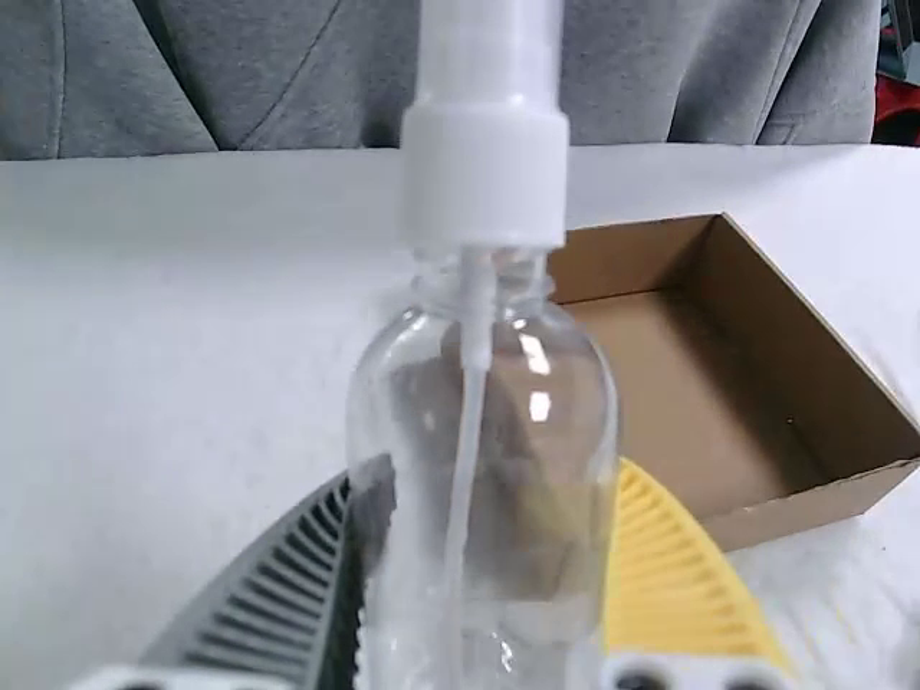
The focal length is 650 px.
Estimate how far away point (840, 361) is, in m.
0.273
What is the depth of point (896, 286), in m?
0.386
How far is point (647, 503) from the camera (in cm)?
13.6
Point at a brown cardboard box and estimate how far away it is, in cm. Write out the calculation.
Position in the image: (755, 416)
Endpoints: (580, 230), (843, 516)
Span in pixels = √((843 - 580)² + (516 - 230)²) = 389 px
Real span ≈ 16.7 cm
Distance from the camera = focal length × real span / span in pixels = 650 × 16.7 / 389 = 27.9 cm
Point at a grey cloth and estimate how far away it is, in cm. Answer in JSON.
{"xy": [104, 78], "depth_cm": 36.9}
